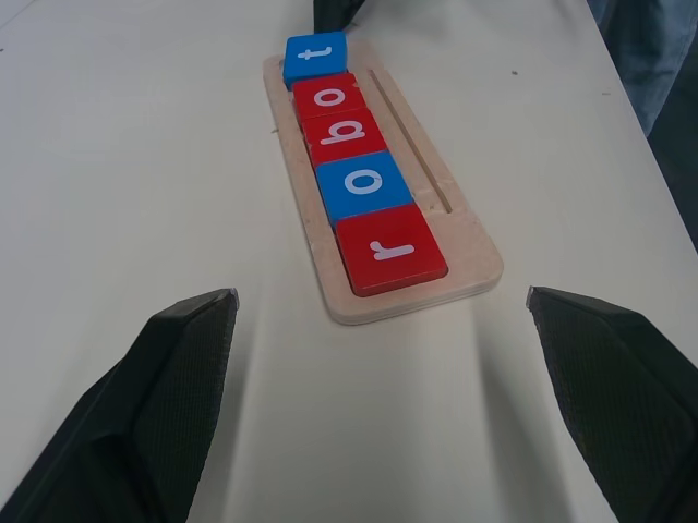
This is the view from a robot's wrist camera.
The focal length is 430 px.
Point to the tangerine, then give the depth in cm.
I'd need a view that shows the tangerine, and this one doesn't.

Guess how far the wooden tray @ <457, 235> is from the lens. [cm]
approx. 14.9 cm

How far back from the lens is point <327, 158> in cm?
approx. 17.0 cm

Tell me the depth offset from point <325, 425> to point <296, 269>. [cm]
approx. 3.1 cm

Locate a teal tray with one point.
The camera can't see the teal tray from here.

